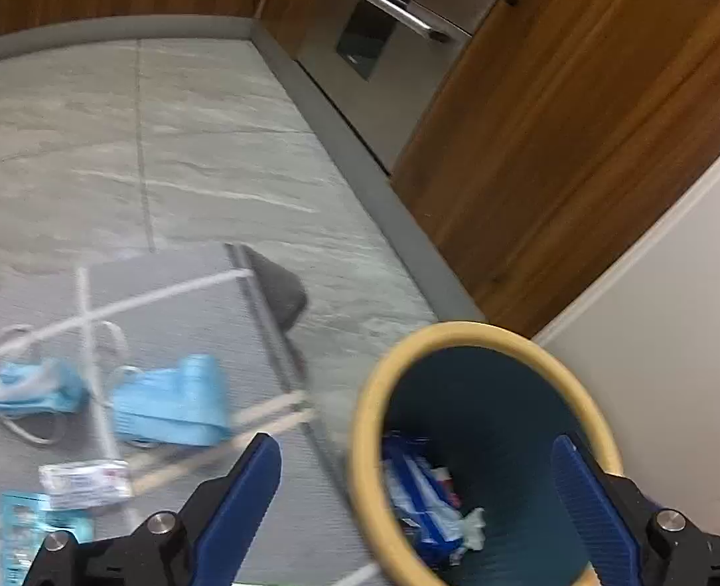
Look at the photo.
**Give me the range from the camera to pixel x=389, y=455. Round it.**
17 inches.

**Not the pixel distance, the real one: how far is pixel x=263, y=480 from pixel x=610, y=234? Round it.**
19 inches.

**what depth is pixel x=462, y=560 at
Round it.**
16 inches.

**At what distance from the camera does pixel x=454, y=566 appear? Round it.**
16 inches.

